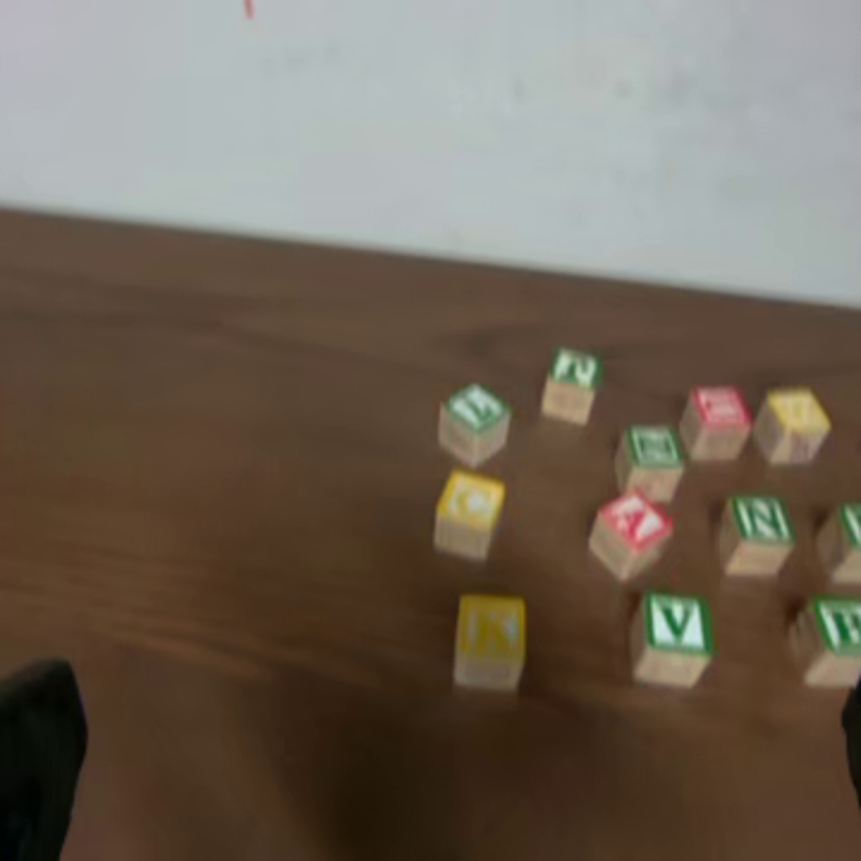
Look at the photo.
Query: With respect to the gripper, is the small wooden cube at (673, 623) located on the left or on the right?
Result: right
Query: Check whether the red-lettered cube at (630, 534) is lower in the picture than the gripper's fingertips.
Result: no
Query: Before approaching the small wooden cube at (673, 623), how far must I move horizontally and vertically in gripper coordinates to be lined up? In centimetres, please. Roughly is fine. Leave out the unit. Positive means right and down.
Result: [10, 17]
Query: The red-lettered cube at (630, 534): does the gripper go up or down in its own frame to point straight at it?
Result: down
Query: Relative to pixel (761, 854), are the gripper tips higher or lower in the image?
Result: higher
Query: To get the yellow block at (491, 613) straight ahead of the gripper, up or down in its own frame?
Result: down
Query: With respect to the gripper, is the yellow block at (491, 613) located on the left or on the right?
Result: right
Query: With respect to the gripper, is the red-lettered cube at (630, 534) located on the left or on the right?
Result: right
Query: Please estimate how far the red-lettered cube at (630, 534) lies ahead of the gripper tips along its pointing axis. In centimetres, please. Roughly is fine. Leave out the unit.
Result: 26
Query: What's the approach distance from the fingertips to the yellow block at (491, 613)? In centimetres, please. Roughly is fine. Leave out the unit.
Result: 21
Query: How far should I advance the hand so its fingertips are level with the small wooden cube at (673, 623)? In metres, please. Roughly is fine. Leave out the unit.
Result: 0.21
